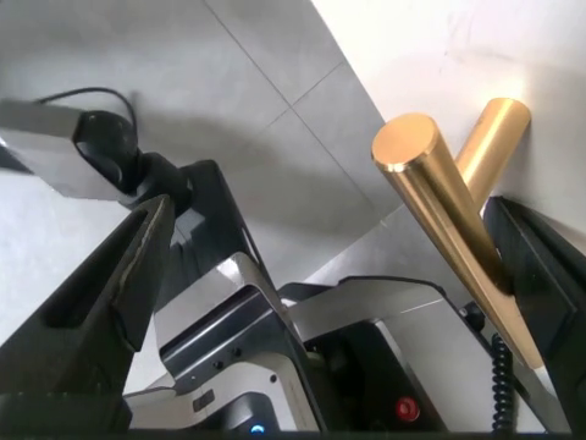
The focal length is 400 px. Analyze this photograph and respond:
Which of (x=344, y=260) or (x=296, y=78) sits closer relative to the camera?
(x=296, y=78)

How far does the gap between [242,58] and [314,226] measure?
37.7 cm

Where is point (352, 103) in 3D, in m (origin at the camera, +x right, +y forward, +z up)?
(0.098, 0.659, 0.193)

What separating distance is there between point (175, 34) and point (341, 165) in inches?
13.84

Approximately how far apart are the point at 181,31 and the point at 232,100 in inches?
4.86

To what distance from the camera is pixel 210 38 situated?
0.586 m

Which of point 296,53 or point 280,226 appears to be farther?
point 280,226

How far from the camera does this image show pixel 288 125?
0.673m

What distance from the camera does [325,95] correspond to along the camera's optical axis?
0.643 metres

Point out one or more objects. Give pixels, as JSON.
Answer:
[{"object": "handle", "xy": [437, 194]}]

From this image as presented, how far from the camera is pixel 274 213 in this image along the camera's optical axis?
31.58 inches

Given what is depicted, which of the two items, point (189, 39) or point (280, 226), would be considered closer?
point (189, 39)

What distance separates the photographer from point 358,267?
3.117 ft

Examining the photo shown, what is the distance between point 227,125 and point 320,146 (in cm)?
16.4

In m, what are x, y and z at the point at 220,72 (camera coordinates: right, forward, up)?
(-0.112, 0.617, 0.227)

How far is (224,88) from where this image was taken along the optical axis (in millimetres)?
632

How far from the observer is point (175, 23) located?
56.7cm

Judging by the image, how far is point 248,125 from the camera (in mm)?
671
